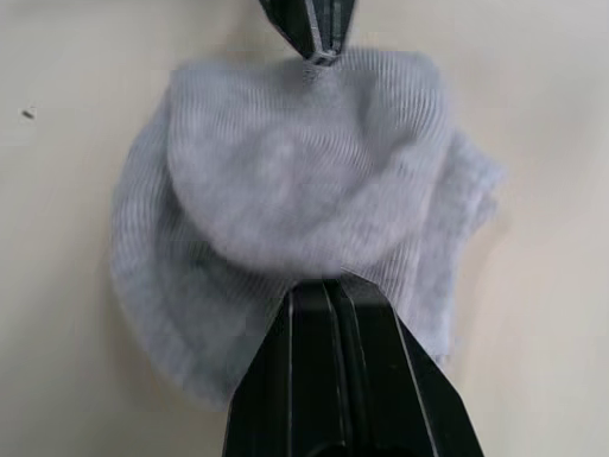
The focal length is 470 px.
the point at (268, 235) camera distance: 9.5 centimeters
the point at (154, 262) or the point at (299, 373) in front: the point at (299, 373)
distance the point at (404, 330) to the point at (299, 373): 1.8 centimeters
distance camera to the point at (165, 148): 10.9 centimeters
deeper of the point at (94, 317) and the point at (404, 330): the point at (94, 317)
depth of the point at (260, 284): 9.5 centimeters
